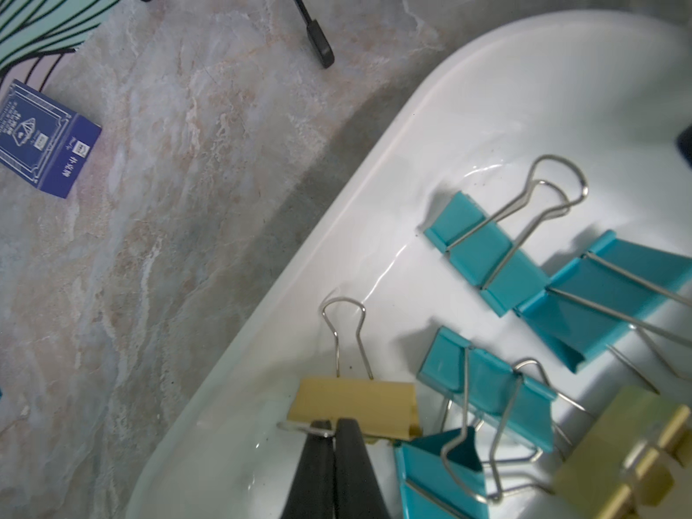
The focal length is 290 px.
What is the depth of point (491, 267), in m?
0.130
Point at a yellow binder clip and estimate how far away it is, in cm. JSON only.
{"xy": [331, 405], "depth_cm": 12.8}
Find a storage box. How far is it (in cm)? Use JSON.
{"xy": [39, 137], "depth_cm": 22.1}
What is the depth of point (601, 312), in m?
0.112
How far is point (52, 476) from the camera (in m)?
0.193
